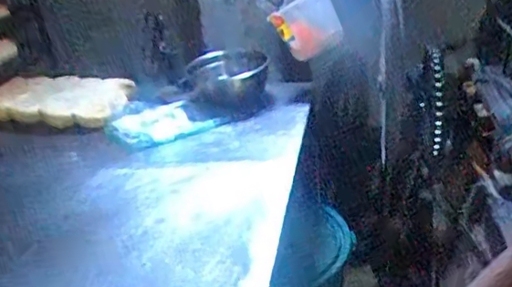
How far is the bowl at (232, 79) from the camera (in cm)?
127.5
